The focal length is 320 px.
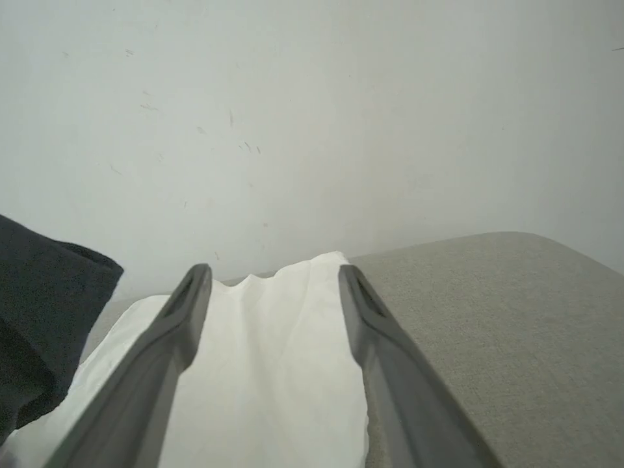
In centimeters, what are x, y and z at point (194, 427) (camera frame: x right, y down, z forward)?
(-10.0, 16.5, 26.0)

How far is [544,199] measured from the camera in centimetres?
65.8

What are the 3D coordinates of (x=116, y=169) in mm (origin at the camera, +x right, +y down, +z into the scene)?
(-401, -131, 611)

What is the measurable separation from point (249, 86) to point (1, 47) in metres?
0.480

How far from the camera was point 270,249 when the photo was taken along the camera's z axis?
2.258 ft

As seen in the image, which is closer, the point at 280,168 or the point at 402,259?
the point at 402,259

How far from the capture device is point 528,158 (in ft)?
2.055

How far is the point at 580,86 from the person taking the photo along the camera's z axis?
0.578 m

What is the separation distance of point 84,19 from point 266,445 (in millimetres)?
707

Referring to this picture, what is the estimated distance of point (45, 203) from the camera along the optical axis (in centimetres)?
63.5

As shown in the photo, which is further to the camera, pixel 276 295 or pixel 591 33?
pixel 591 33

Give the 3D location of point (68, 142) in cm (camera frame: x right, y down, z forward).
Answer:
(-49.0, -18.5, 58.7)

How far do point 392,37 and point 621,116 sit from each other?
436 mm

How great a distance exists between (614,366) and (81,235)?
86.4 cm

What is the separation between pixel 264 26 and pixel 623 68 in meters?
0.614

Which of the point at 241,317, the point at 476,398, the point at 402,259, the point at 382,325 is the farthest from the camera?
the point at 402,259

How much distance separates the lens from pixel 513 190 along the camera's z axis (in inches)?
25.54

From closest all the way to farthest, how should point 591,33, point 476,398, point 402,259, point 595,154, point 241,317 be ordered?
point 476,398, point 241,317, point 402,259, point 591,33, point 595,154

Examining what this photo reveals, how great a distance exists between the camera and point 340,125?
59.2 centimetres

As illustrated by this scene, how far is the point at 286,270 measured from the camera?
0.467 meters

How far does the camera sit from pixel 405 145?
610 mm

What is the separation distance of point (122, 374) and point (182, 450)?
241 millimetres

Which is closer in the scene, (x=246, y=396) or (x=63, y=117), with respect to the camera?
(x=246, y=396)
